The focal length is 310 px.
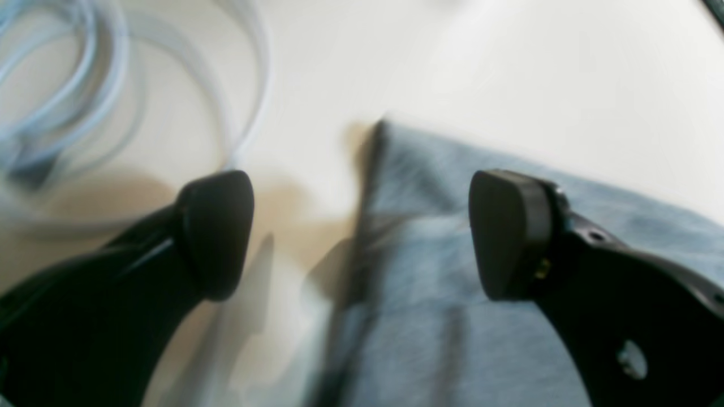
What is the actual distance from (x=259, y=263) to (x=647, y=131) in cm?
30.5

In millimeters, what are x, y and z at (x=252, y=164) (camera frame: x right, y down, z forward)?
(-59, -22, 158)

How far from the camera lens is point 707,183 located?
251mm

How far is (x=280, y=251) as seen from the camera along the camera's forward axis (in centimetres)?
15.4

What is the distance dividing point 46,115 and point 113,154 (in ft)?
0.109

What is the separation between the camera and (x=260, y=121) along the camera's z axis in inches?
6.43

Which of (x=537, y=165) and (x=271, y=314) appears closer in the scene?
(x=271, y=314)

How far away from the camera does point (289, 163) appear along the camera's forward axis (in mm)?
163

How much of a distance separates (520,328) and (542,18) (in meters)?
0.227

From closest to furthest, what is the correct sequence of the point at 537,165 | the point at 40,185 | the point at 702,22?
1. the point at 40,185
2. the point at 537,165
3. the point at 702,22

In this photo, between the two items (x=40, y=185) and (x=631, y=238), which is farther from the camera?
(x=631, y=238)

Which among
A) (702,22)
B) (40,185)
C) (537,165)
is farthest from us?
(702,22)

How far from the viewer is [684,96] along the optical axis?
0.266 meters

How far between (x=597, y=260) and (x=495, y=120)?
16.4cm

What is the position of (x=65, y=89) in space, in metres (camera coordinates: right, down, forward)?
(-0.141, -0.055, 0.141)

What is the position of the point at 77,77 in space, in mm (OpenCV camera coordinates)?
(-138, -61, 143)

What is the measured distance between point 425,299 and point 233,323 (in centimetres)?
9.7

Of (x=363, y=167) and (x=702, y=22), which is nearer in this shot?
(x=363, y=167)

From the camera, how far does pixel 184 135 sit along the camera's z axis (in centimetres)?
15.2

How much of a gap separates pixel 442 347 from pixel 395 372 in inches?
1.12

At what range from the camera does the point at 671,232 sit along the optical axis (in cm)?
22.6

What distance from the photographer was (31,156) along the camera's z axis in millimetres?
133

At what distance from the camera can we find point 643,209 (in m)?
0.222
